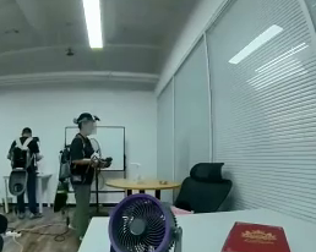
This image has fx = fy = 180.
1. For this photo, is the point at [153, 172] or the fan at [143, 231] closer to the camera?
The fan at [143, 231].
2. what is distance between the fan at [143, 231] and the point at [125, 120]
3.71 m.
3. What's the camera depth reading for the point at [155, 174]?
3.84 m.
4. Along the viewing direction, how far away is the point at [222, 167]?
1.53 m.
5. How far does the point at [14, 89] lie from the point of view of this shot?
3.64 m.
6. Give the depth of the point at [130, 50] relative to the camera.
4.07 m.
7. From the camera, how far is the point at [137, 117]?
4.05 m.
